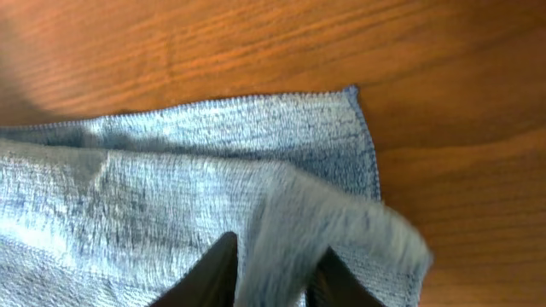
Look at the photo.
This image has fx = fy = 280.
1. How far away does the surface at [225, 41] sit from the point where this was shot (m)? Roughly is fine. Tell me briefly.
Looks like 0.15 m.
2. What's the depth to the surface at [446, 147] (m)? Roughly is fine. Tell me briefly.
Maybe 0.11 m.
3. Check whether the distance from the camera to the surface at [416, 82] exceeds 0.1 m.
Yes.
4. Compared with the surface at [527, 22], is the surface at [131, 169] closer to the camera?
No.
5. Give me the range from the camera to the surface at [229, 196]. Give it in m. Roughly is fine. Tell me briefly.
About 0.13 m.
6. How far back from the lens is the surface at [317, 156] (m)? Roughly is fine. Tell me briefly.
Approximately 0.13 m.
